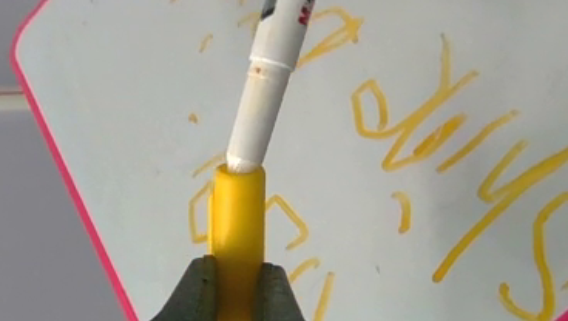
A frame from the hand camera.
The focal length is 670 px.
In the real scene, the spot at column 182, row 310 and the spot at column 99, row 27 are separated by 385 mm, point to point.
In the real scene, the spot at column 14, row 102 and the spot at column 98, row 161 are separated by 331 mm, point to point.
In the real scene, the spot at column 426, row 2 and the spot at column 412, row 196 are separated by 97 mm, point to point.
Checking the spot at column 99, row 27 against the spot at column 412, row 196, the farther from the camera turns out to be the spot at column 99, row 27.
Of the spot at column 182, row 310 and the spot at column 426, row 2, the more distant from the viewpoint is the spot at column 426, row 2.
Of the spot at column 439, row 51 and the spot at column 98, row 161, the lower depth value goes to the spot at column 439, row 51.
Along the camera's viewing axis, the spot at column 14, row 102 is 688 mm out.
